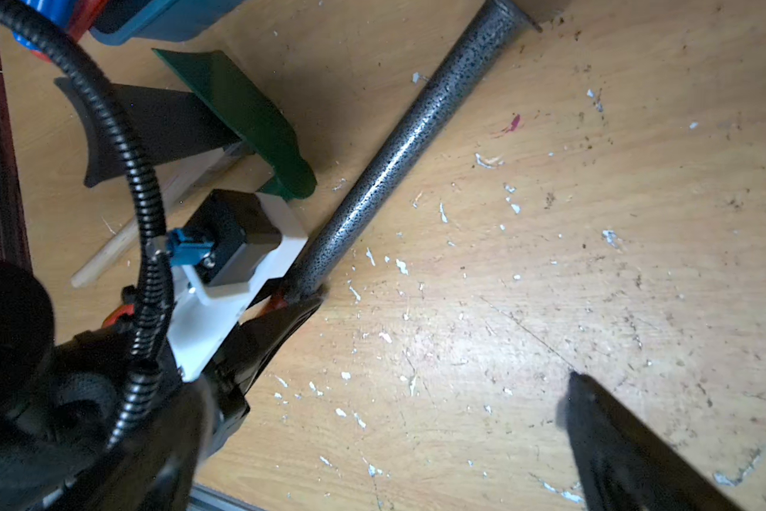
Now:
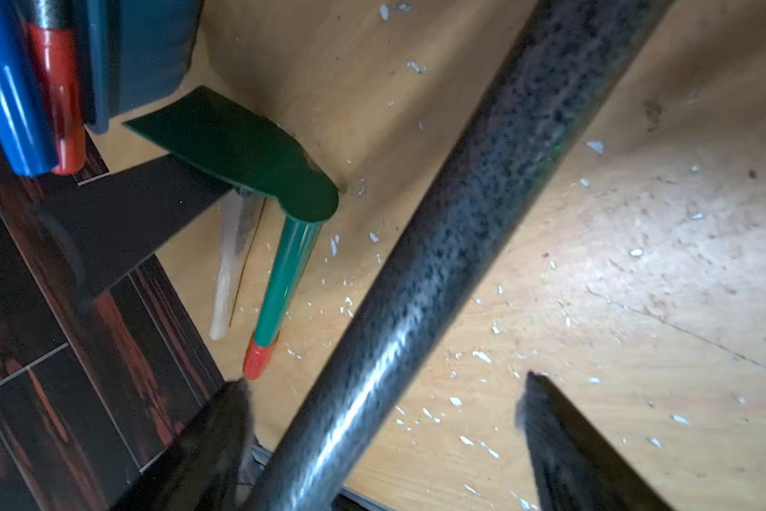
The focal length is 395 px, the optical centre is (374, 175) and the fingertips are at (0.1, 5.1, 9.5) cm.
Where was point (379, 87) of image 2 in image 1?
[387, 121]
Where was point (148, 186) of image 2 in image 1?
[154, 109]
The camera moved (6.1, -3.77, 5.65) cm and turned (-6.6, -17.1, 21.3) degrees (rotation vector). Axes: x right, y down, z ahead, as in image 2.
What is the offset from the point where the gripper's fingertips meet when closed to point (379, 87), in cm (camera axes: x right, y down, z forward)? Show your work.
Match in image 1: (387, 121)
Lens distortion: small
With the camera's turn undone = (387, 121) rotated by (6.6, 17.1, -21.3) degrees = (477, 47)
Disparity in x = 477 - 379 = 98 px
Pixels from centre = 477 - 374 = 103 px
Depth = (focal length · move right - pixels from centre · move ahead) / disparity = (395 · 6.1 - 103 · 5.65) / 98 = (2409.5 - 581.95) / 98 = 1827.55 / 98 = 18.6 cm
Right of the camera ≈ 0.2 cm
Down from the camera ≈ -3.9 cm
Offset = (right, down, depth) - fingertips = (0.2, -3.9, 18.6) - (0.1, 5.1, 9.5) = (0.1, -9.0, 9.1) cm
Is that point where the fingertips would close? no
